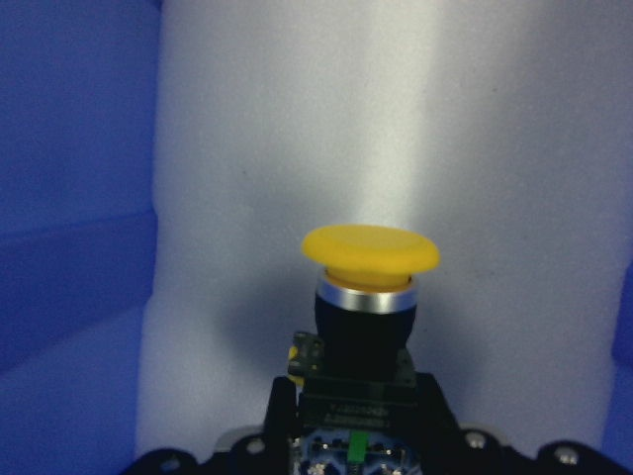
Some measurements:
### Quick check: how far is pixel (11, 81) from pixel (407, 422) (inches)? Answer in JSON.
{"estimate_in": 5.0}

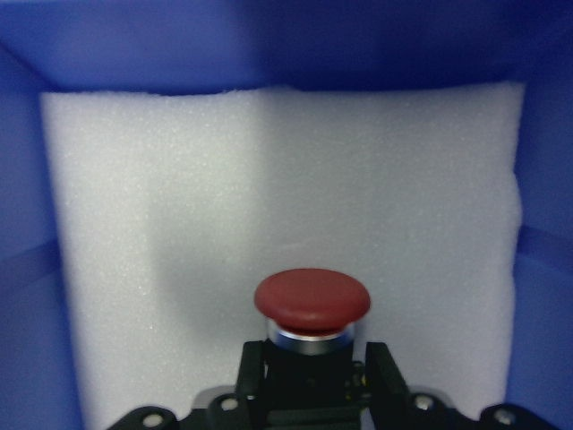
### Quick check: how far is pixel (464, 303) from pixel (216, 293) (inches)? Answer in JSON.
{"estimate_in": 4.4}

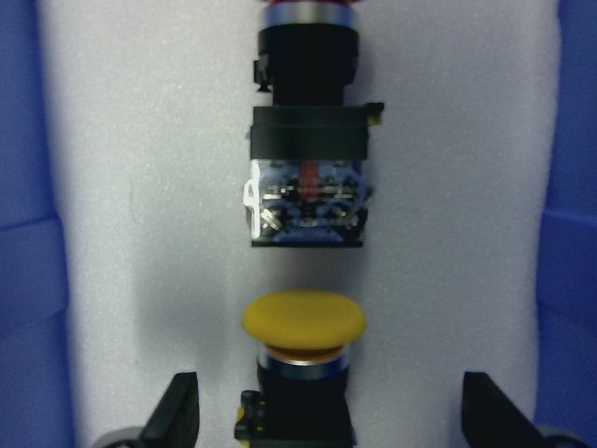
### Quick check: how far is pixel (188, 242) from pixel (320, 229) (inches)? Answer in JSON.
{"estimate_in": 2.3}

